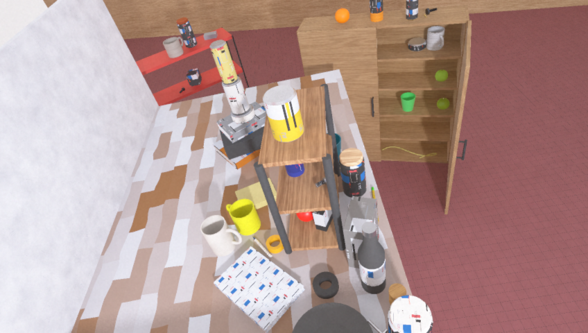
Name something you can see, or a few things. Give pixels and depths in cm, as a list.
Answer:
- can (236, 96): 124.4 cm
- bottle (372, 260): 79.4 cm

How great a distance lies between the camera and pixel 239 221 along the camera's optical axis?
3.449 ft

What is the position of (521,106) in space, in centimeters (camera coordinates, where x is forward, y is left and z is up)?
(239.7, -149.6, 39.5)

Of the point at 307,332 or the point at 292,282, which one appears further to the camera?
the point at 292,282

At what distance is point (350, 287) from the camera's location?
36.01 inches

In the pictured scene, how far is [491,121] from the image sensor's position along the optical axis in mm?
2349

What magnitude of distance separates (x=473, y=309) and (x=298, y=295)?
3.314 feet

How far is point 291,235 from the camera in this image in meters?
1.051

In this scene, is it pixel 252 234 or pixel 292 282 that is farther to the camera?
pixel 252 234

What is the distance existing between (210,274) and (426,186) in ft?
4.751

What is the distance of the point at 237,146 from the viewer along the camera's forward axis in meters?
1.299

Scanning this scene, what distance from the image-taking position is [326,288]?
904 millimetres

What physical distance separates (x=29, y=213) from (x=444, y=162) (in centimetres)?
200.3

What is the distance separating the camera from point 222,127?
4.336 ft

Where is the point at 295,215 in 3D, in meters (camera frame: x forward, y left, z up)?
(1.102, -0.005, -0.148)

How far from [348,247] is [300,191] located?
183 millimetres

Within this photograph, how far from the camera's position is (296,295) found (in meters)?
0.916

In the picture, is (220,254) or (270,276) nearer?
(270,276)
